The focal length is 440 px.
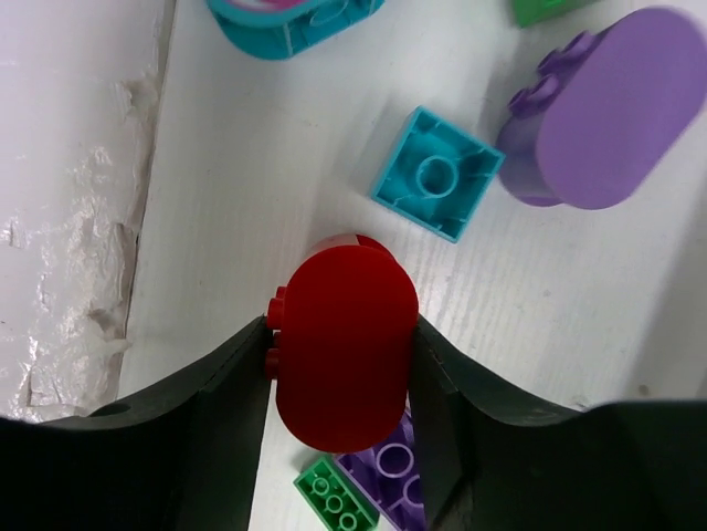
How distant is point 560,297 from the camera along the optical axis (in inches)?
6.67

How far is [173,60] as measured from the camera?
144 millimetres

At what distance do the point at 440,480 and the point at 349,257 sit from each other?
5.9cm

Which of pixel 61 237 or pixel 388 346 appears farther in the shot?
pixel 61 237

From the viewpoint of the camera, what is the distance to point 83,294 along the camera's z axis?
153mm

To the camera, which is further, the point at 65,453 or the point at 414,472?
the point at 414,472

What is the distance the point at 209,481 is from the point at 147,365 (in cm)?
9.6

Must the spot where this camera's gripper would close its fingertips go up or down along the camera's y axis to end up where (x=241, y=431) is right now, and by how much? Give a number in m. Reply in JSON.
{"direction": "down", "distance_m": 0.019}

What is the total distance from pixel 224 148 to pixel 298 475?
12.7 cm

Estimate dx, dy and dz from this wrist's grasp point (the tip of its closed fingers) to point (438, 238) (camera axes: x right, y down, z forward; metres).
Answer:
(0.036, -0.030, 0.012)

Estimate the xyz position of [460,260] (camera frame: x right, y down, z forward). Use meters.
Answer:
(0.039, -0.003, 0.164)

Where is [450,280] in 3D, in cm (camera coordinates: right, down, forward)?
(3.6, 0.4, 16.5)

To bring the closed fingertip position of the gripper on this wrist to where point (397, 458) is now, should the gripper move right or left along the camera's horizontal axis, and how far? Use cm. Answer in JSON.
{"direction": "right", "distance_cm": 2.0}

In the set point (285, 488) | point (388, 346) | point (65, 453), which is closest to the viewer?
point (65, 453)

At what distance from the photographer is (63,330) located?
6.09 inches

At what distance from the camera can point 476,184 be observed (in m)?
0.14

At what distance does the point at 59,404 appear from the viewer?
159 millimetres

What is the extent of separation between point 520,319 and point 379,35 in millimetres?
116

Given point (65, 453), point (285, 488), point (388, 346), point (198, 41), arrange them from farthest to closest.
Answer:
point (285, 488)
point (198, 41)
point (388, 346)
point (65, 453)

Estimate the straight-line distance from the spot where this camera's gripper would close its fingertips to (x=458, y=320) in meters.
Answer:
0.05

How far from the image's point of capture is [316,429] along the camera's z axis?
4.95 inches

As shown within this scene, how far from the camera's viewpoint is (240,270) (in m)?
0.16

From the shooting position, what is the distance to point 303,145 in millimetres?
152

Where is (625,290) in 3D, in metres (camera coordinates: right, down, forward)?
(0.107, 0.009, 0.171)

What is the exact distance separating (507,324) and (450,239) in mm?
53

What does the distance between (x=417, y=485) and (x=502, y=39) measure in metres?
0.16
